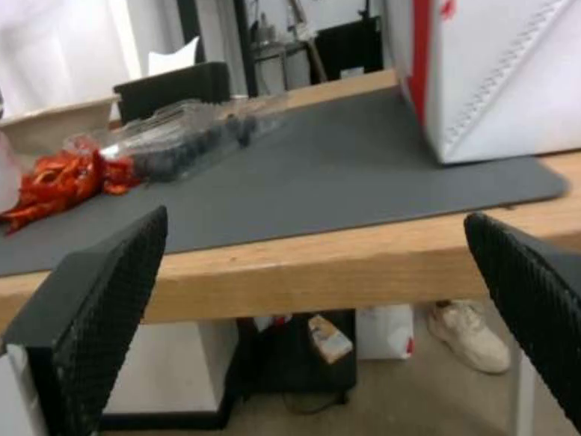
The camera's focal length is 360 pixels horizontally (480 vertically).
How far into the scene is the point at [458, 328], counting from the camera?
about 119.3 cm
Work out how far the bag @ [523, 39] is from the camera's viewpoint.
about 20.4 cm
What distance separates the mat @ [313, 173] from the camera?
about 28.1 cm
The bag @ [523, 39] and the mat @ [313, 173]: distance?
about 14.7 cm
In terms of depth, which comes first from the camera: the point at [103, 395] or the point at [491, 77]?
the point at [103, 395]
